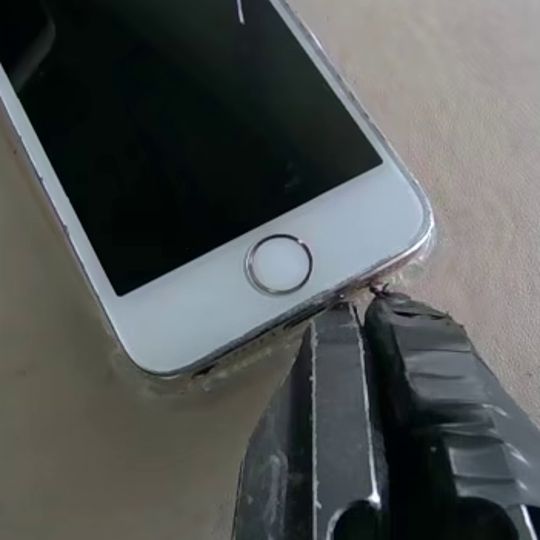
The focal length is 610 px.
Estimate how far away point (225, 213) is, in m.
0.108
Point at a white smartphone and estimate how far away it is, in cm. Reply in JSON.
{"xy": [236, 216], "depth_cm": 10.7}
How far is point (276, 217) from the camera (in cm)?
10.8
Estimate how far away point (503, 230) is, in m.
0.121
